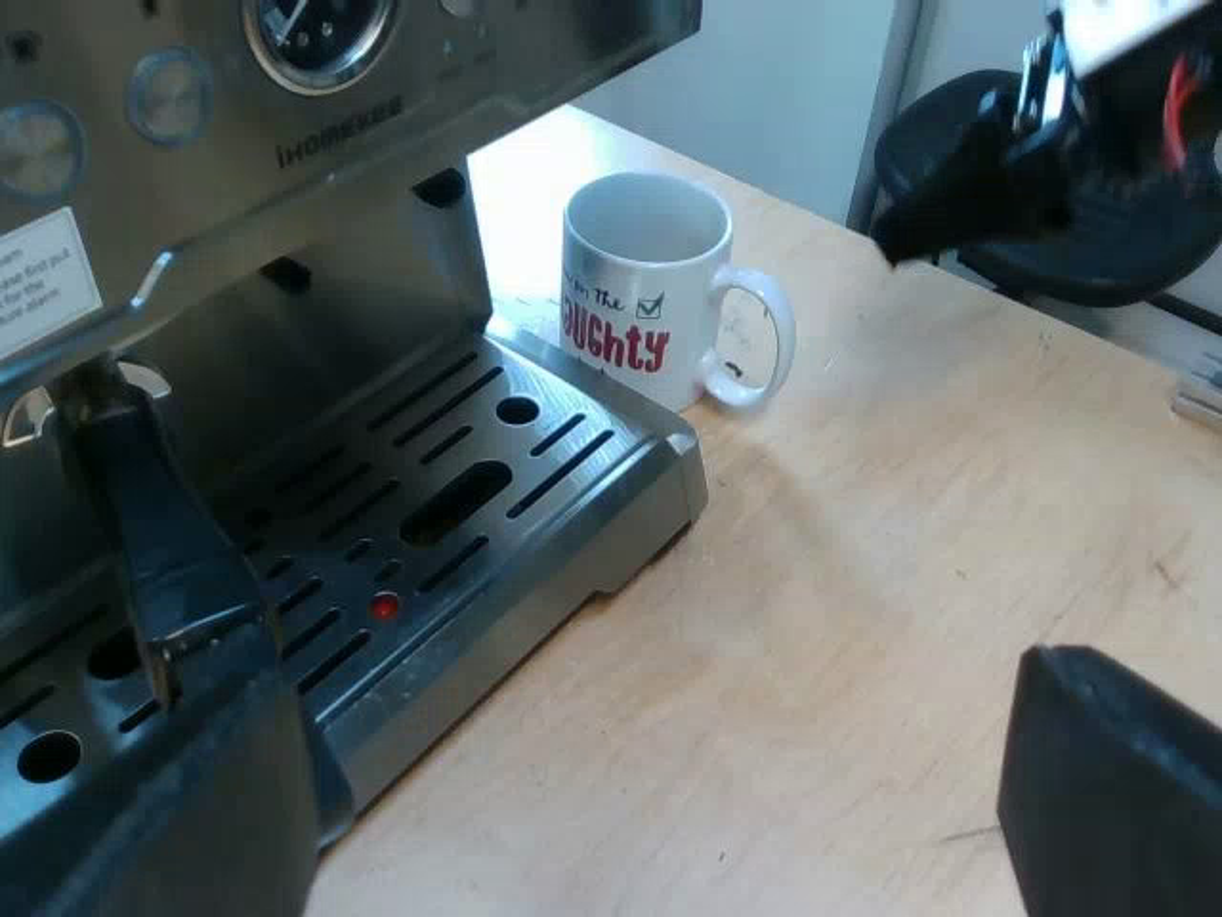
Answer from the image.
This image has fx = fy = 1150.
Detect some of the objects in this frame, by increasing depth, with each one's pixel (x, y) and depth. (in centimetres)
silver espresso machine: [285, 497], 45.3 cm
white mug: [648, 272], 51.4 cm
black stool: [1116, 251], 115.5 cm

